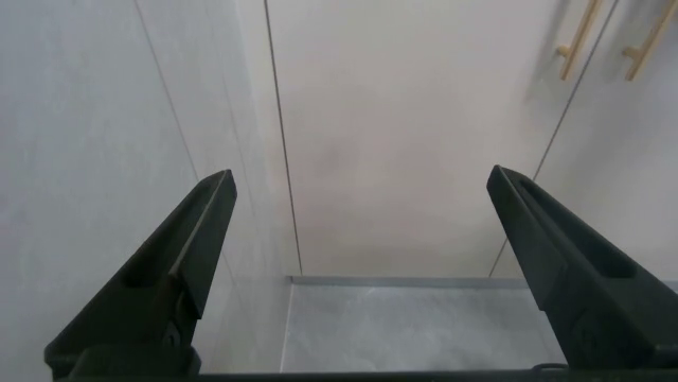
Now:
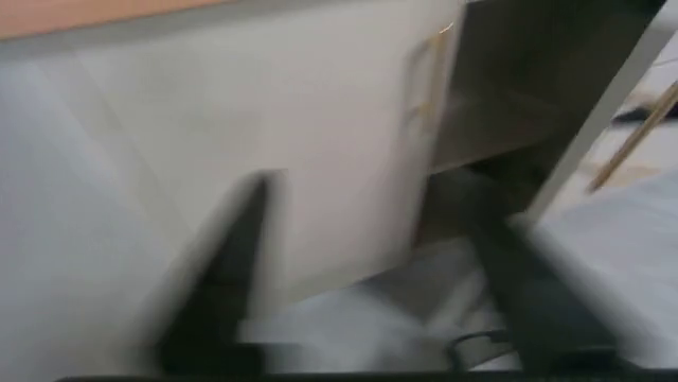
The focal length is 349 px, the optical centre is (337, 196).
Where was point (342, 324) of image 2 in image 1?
[399, 322]
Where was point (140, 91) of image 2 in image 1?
out of view
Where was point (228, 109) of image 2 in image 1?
out of view
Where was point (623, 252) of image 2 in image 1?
out of view
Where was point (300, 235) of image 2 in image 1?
[388, 186]
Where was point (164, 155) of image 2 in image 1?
[297, 34]
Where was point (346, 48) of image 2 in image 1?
out of view
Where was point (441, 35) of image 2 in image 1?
out of view
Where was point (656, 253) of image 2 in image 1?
out of view
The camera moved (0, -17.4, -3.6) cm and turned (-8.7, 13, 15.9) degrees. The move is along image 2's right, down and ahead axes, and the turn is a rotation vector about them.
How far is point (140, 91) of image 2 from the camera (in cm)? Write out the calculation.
Same point in image 1: out of view, so can't triangulate
Depth ≈ 33.4 cm
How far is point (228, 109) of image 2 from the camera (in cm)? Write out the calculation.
Same point in image 1: out of view, so can't triangulate
Depth ≈ 38.0 cm
